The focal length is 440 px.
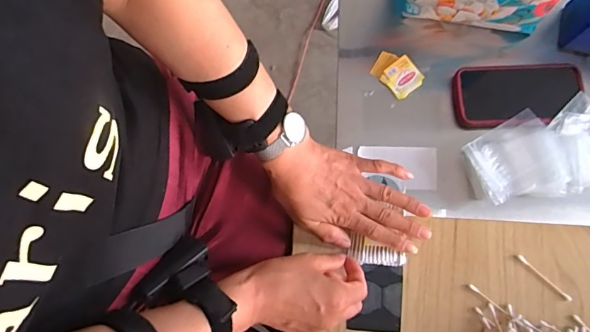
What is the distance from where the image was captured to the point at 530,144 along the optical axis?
571 millimetres

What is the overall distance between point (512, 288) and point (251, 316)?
0.308 metres

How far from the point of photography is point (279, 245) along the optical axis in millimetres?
514

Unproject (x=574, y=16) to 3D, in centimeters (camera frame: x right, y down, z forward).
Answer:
(38.6, -20.6, 60.6)

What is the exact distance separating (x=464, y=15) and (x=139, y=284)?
531 millimetres

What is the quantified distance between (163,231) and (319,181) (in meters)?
0.170

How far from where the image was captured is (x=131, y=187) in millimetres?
370

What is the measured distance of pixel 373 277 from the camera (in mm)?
503

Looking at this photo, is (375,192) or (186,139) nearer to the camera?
(186,139)

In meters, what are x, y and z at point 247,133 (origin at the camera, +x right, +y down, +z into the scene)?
(-0.046, -0.031, 0.420)

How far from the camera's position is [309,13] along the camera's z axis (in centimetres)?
120.3

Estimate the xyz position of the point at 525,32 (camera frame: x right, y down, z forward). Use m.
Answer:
(0.330, -0.190, 0.627)

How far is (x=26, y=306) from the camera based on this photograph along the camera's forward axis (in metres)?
0.256

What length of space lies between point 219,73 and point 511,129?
41.4 cm

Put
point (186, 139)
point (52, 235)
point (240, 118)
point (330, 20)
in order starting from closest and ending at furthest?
point (52, 235) → point (240, 118) → point (186, 139) → point (330, 20)

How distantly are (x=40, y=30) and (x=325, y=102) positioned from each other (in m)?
0.969

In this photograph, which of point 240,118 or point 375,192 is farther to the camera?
point 375,192

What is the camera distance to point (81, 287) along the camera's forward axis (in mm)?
337

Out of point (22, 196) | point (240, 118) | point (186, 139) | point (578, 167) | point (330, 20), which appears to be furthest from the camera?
point (330, 20)

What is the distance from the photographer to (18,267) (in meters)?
0.237

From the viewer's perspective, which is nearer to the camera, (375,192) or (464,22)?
(375,192)

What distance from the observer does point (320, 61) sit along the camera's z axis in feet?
3.854

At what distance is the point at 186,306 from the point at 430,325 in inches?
10.98
